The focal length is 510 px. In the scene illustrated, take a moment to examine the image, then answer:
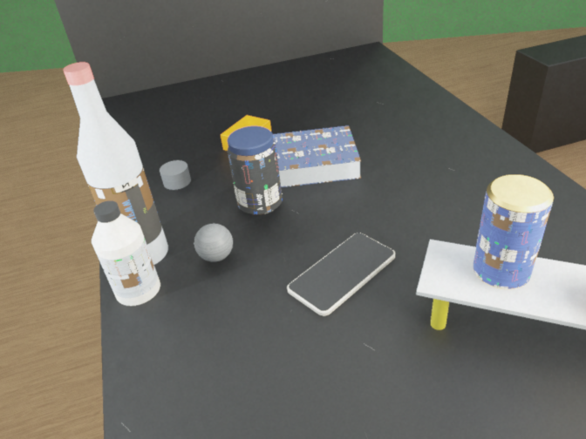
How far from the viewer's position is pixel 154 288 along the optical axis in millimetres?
721

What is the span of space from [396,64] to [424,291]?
2.759 feet

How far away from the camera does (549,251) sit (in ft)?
2.38

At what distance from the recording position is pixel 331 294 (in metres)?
0.69

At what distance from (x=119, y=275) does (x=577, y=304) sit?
1.832 feet

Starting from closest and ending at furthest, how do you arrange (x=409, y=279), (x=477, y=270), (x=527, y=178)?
(x=527, y=178), (x=477, y=270), (x=409, y=279)

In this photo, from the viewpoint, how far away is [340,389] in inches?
22.89

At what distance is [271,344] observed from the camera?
0.64m

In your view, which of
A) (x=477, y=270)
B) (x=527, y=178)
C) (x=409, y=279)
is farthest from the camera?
(x=409, y=279)

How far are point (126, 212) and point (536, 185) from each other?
518 mm

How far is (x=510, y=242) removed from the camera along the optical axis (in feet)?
1.79

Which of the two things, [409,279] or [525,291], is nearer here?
[525,291]

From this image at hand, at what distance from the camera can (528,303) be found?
0.58 m

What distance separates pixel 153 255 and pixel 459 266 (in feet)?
1.44

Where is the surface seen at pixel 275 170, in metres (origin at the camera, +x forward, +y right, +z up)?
(0.815, -0.027, 0.079)

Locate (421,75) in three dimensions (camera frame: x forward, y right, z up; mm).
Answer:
(1222, 308, 346)

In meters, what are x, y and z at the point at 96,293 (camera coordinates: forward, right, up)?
(1.787, -0.688, -0.258)

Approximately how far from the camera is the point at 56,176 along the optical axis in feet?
7.96

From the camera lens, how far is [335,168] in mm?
892

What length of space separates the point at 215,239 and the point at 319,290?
166mm

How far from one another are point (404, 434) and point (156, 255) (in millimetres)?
436
